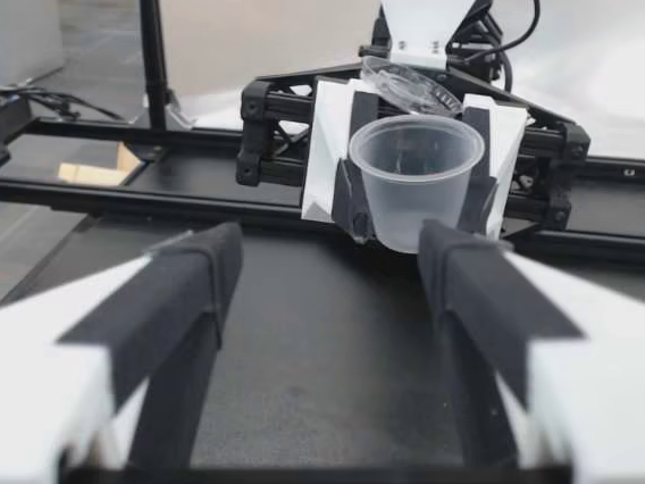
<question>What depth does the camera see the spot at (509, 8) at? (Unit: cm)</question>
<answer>83.1</answer>
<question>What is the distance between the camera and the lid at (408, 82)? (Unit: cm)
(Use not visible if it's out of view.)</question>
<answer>34.1</answer>
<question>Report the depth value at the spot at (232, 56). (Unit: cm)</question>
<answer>91.7</answer>
